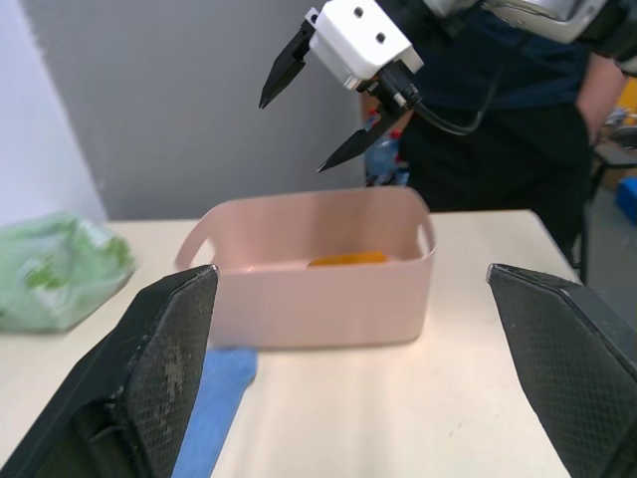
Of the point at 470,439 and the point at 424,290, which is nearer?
the point at 470,439

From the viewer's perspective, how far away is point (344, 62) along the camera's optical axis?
21.7 cm

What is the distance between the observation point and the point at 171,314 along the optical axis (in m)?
0.07

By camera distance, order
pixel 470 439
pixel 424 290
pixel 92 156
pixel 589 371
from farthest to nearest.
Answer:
pixel 92 156 → pixel 424 290 → pixel 470 439 → pixel 589 371

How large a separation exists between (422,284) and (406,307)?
0.03m

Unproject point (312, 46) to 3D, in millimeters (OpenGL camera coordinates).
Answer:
(-2, 111, -228)

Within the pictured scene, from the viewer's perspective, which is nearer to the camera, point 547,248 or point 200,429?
point 200,429

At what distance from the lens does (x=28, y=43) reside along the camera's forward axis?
26.22 inches

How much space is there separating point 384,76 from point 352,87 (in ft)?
0.06

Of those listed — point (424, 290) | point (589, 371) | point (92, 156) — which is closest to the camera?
point (589, 371)

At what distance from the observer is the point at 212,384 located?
337 millimetres

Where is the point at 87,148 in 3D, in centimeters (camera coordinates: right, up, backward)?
(-45.1, 17.6, -77.9)

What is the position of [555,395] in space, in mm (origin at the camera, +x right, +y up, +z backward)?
(45, -30, -74)

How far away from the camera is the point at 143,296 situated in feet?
0.24

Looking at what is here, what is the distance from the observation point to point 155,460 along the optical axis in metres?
0.06

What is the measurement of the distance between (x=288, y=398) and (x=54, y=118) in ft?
2.25

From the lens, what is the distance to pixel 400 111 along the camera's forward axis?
23.6 cm

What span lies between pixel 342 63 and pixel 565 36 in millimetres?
174

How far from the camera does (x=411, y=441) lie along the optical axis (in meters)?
0.28

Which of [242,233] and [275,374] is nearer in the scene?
[275,374]

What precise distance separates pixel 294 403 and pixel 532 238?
1.220 ft

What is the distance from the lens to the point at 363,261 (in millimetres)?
469
